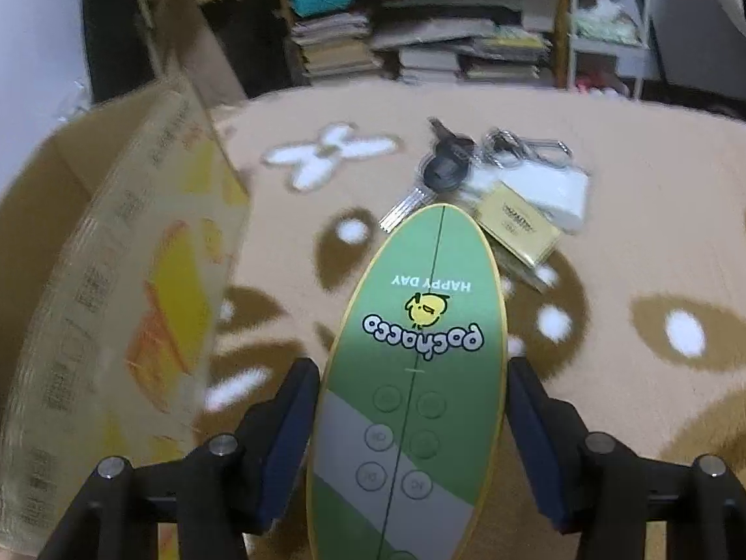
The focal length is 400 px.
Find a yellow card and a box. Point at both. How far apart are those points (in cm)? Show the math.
Yellow card: pixel (519, 220), depth: about 22.0 cm
Box: pixel (85, 286), depth: about 10.4 cm
Difference across the image: about 17.5 cm
Depth difference = 22.0 - 10.4 = 11.6 cm
Distance = sqrt(difference across the image^2 + depth difference^2) = sqrt(17.5^2 + 11.6^2) = 21.0 cm
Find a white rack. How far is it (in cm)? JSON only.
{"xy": [607, 5], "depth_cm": 72.4}
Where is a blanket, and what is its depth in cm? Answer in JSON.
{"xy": [704, 194], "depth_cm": 23.3}
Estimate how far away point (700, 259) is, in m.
0.199
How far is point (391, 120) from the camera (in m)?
0.327
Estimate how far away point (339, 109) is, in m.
0.362
